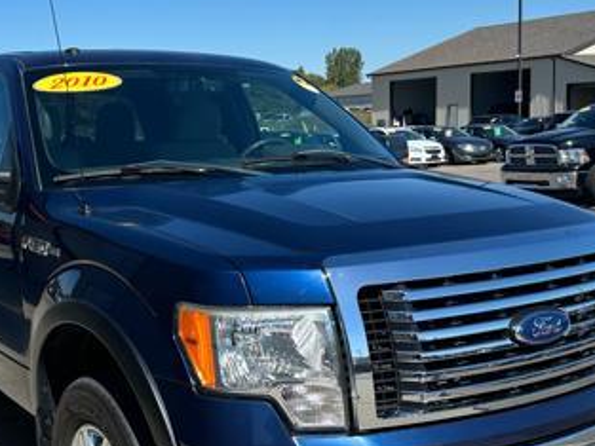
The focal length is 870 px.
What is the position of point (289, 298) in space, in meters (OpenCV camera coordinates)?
(-0.02, 0.19, 2.23)

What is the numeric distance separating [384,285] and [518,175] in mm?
14790

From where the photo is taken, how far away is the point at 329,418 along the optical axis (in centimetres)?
224

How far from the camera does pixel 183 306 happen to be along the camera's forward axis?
7.55 ft

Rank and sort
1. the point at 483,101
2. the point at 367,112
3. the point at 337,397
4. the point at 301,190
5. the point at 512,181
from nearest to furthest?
1. the point at 337,397
2. the point at 301,190
3. the point at 512,181
4. the point at 483,101
5. the point at 367,112

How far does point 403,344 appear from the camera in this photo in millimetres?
2295

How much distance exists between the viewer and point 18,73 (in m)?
3.62

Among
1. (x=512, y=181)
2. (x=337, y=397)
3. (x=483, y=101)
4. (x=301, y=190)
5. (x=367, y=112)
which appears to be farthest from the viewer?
(x=367, y=112)

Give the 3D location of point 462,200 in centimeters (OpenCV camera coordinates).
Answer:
(53, -7, 290)

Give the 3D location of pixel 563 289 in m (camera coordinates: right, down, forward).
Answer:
(0.78, 0.20, 2.64)

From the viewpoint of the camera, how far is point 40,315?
9.66 ft

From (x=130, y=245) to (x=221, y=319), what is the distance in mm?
475

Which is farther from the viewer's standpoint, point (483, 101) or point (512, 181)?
point (483, 101)

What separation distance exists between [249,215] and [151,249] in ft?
1.11

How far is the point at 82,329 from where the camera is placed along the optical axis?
2.70 metres

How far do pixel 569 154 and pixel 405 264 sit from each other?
14042 mm

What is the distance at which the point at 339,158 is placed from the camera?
12.2 ft

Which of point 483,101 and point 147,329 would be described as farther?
point 483,101

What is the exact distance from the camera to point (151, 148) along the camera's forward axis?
349cm

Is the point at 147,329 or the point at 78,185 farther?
the point at 78,185

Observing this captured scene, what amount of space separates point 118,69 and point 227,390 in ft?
6.50

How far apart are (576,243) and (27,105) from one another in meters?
2.12

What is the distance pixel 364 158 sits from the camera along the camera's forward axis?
3802 mm
